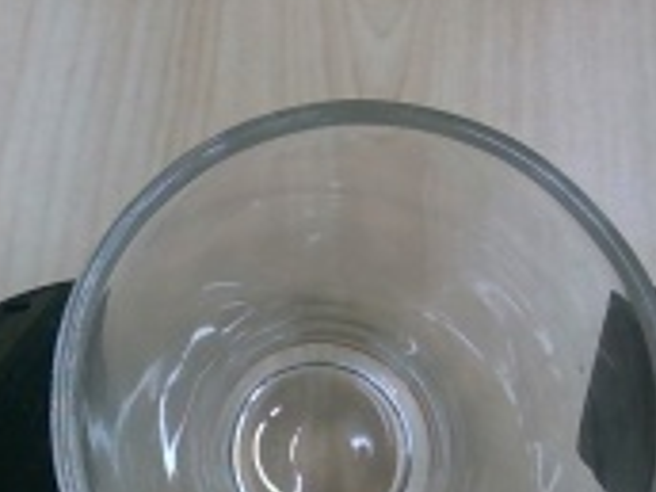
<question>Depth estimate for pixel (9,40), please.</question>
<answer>9.4 inches</answer>
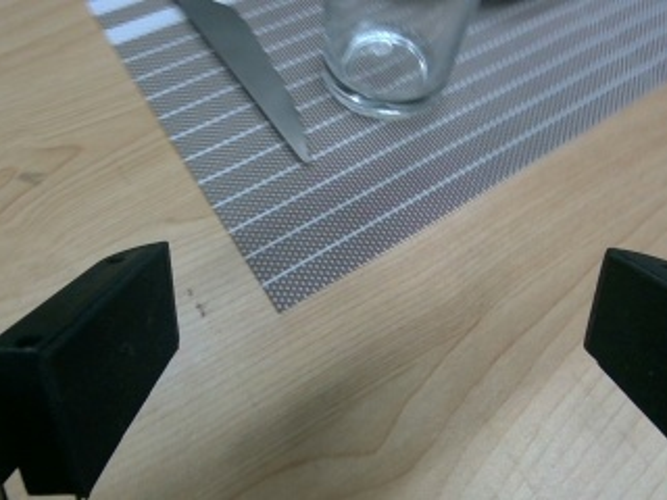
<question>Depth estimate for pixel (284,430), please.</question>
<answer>5.8 inches</answer>
